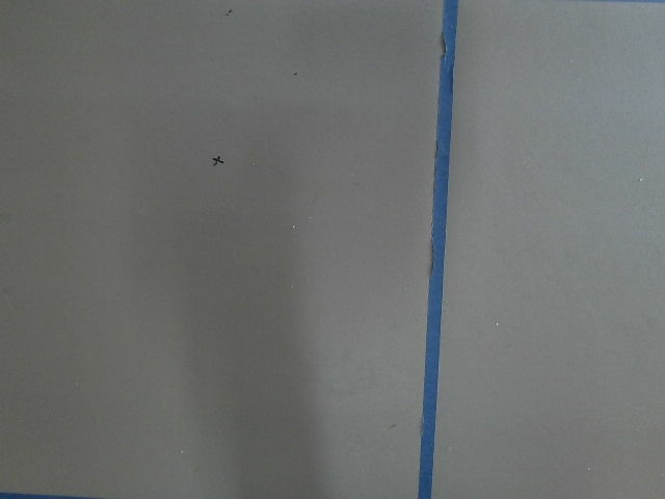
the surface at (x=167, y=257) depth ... 14.5 in
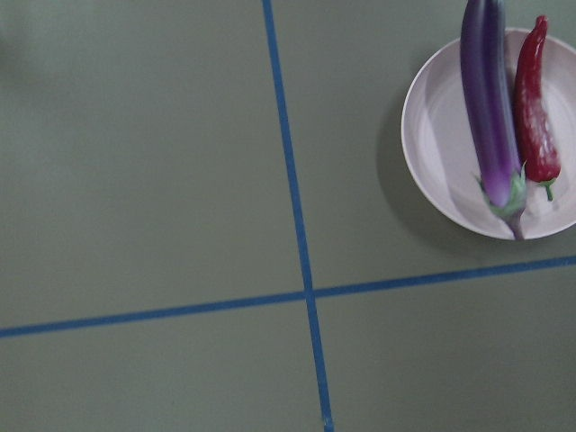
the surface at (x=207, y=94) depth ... 17.6 in
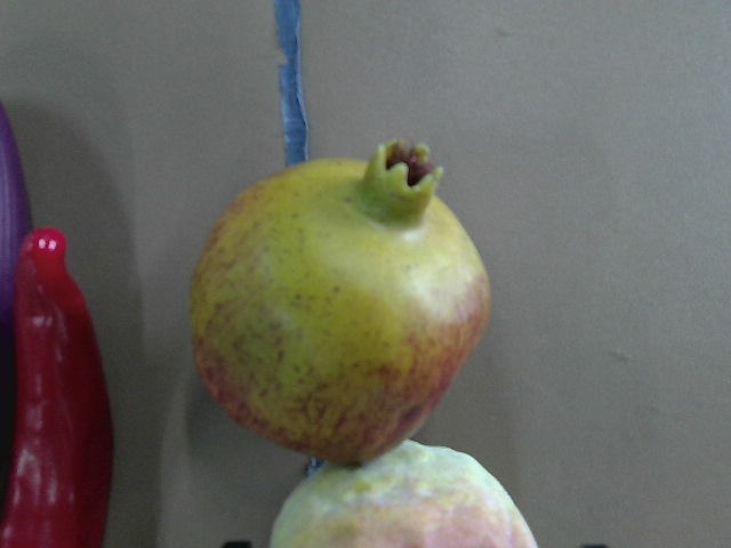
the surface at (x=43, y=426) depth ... 6.2 in
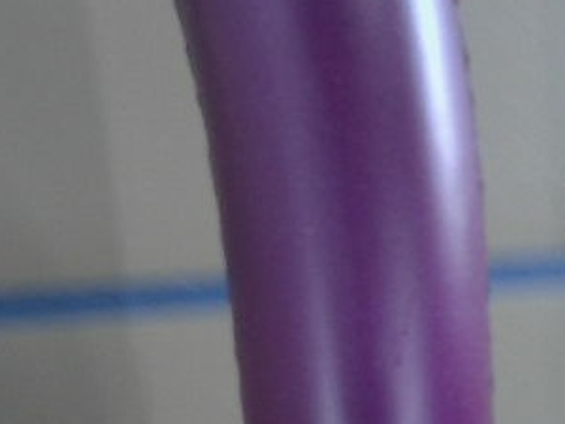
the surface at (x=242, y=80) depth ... 4.2 in
